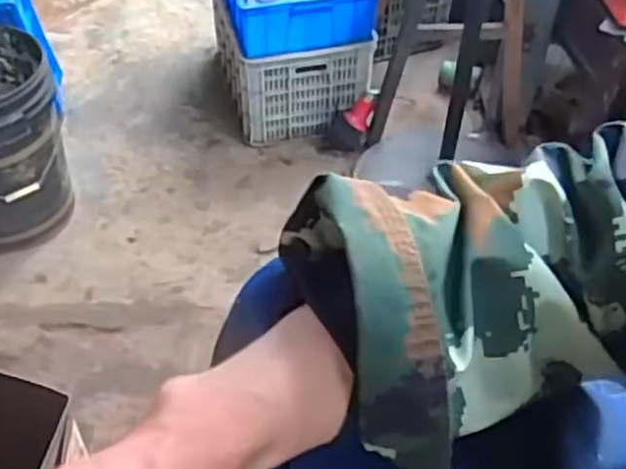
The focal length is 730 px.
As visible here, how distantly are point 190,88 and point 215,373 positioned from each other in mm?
2038

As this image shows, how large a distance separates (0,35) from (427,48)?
4.037 feet

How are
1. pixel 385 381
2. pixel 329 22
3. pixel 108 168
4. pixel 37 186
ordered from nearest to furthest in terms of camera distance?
pixel 385 381 → pixel 37 186 → pixel 329 22 → pixel 108 168

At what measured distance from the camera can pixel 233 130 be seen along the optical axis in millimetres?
2098

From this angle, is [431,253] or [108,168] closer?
[431,253]

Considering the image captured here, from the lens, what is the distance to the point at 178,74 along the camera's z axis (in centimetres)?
237.3

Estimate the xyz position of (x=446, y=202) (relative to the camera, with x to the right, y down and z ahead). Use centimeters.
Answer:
(6.1, -1.5, 33.5)

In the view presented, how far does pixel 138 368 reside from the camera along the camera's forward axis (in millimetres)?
1490

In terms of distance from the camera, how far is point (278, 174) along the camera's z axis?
1974 millimetres

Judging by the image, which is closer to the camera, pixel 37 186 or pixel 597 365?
pixel 597 365

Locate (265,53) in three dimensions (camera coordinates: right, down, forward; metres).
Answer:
(-0.121, -0.465, 1.862)

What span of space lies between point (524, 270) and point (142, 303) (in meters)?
1.405

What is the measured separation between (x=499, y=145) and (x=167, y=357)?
1151 millimetres

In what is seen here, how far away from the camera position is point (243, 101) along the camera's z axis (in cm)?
202.6

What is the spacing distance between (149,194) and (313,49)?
0.582m

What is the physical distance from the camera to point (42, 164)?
163.1 cm

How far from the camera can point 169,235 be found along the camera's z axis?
5.952 feet

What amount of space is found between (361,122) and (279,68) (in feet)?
0.910

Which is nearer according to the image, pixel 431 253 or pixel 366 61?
pixel 431 253

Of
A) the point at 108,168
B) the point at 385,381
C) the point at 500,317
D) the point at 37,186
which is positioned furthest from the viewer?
the point at 108,168

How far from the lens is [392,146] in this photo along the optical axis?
77.00 inches

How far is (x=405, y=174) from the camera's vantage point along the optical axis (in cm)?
191.3

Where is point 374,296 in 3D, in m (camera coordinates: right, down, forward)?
(0.025, 0.025, 0.292)
